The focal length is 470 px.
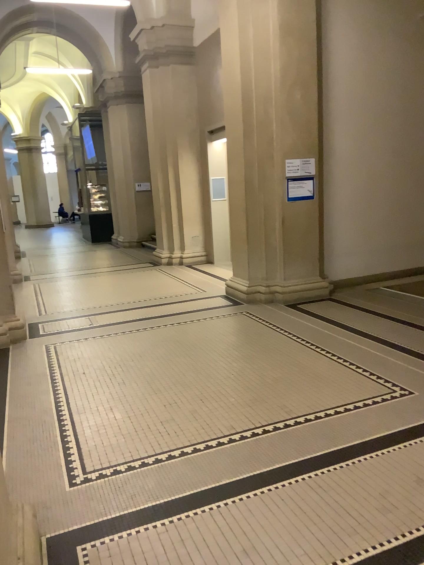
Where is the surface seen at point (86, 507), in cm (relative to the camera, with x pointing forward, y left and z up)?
(228, 61, -113)

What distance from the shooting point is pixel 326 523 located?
2100 mm

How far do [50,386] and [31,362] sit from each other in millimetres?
719

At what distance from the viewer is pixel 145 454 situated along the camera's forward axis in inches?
107

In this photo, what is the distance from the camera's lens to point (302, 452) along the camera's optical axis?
105 inches

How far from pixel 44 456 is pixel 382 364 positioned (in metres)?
2.65

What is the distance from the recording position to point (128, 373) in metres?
3.98

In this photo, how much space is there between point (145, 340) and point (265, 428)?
2.17 m

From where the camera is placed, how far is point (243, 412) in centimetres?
319

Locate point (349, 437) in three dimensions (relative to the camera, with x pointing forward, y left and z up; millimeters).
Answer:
(2795, -821, -958)

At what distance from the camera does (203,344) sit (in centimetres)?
462

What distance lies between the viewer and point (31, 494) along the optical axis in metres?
2.39

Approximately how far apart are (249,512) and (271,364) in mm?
1885

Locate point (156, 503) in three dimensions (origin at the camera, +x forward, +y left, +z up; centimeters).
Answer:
(229, 27, -111)

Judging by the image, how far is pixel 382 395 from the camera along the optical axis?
3.30 meters

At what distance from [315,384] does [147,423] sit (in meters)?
1.31

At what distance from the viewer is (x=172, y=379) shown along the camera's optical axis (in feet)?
12.5
